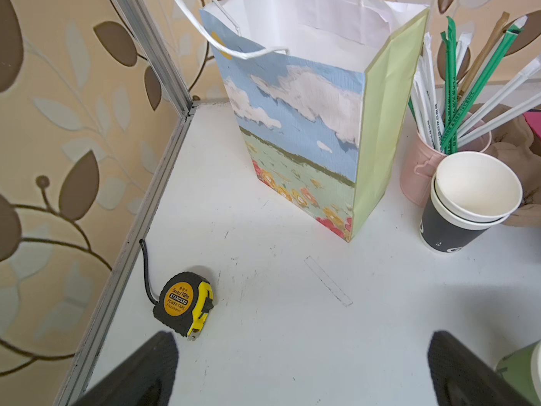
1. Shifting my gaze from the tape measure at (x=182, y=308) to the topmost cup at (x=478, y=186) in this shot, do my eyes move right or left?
right
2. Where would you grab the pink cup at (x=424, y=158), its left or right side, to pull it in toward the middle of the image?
left
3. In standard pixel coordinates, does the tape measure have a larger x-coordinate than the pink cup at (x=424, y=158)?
no
